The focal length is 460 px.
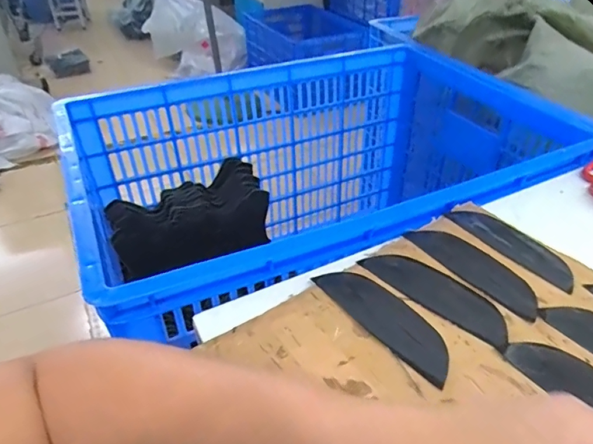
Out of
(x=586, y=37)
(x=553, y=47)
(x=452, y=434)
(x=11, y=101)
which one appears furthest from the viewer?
(x=11, y=101)

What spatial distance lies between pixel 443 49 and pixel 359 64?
225 mm

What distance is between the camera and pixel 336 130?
961 mm

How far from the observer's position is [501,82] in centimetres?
79.8

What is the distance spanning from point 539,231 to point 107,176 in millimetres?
675

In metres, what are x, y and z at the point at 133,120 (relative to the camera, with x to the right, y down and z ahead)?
(-0.265, -0.166, 0.771)

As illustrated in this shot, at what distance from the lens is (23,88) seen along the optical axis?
7.521 ft

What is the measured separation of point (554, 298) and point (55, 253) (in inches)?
71.96

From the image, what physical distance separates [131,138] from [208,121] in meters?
0.133

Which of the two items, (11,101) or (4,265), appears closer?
(4,265)

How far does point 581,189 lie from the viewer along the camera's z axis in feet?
1.809

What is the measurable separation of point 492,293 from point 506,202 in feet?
0.577

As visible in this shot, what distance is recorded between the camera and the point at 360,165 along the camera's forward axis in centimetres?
104.8

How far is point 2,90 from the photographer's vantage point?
221.2 centimetres

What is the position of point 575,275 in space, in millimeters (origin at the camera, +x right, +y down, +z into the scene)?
(267, 52, 428)

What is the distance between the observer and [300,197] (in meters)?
1.017

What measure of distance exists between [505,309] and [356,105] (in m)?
0.638

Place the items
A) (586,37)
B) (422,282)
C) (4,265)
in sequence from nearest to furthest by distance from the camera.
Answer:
1. (422,282)
2. (586,37)
3. (4,265)

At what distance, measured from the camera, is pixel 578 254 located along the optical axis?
18.42 inches

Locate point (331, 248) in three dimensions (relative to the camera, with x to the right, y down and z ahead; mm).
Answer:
(37, 28, 480)

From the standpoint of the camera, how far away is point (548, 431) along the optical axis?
14.3 cm

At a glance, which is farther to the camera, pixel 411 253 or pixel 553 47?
pixel 553 47

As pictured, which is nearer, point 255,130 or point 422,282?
point 422,282
